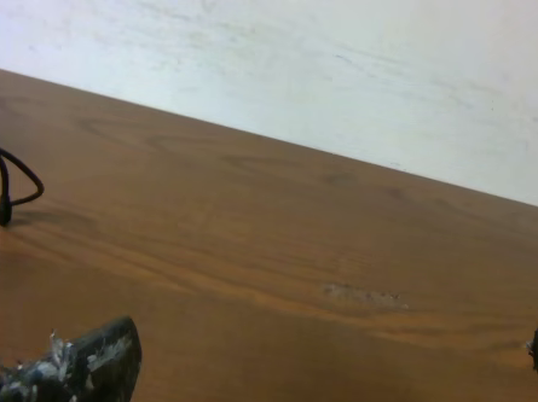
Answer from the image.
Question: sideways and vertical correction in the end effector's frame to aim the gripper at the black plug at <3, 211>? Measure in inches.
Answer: You'd move 10.8 inches to the left and 2.4 inches down.

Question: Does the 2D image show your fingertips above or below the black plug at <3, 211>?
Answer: The fingertips appear below the black plug at <3, 211> in the 2D image.

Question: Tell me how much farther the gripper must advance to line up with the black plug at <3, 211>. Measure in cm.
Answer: The black plug at <3, 211> is 22.2 centimetres ahead.

